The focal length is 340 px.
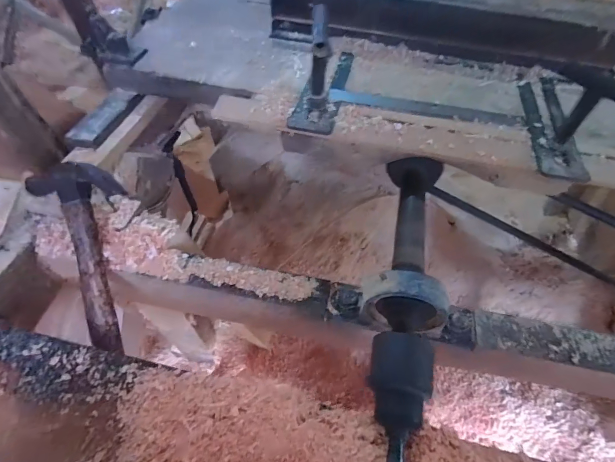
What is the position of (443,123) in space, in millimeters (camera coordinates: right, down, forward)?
(199, -157, 476)

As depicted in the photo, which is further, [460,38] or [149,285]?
[460,38]

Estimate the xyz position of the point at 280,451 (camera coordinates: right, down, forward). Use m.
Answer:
(-0.024, 0.207, 0.334)

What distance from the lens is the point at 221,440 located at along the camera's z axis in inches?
13.56

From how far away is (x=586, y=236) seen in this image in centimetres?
108.6

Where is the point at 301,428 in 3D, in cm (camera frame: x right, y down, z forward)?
(-0.4, 18.8, 33.8)

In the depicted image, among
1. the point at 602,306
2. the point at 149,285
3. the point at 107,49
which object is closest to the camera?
the point at 149,285

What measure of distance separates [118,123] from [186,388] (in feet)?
1.367

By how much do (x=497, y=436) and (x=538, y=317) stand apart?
1.256 ft

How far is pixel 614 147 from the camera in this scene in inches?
18.46

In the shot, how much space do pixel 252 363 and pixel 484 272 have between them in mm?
844

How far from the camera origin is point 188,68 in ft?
1.791

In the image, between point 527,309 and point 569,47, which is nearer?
point 569,47

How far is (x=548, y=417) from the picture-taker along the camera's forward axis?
840 millimetres

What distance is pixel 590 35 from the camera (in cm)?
47.7

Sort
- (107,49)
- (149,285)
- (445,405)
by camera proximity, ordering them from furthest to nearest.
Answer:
(445,405), (107,49), (149,285)

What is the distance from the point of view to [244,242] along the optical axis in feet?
3.104

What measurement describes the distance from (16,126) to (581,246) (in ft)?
4.898

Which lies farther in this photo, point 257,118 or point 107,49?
point 107,49

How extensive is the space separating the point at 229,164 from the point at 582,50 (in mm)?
751

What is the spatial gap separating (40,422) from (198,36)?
0.596 metres

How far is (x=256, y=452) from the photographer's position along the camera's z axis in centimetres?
33.6

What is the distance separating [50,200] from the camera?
1.519ft
